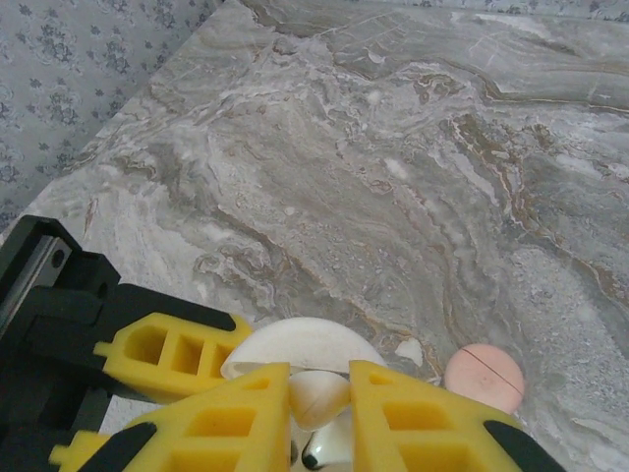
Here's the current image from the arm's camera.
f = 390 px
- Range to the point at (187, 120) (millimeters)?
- 514 mm
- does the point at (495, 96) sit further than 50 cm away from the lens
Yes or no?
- no
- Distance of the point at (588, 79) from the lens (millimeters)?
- 376 mm
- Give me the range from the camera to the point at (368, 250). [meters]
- 0.346 m
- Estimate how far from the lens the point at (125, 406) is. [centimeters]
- 33.3 cm
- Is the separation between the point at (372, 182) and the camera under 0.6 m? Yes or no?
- yes
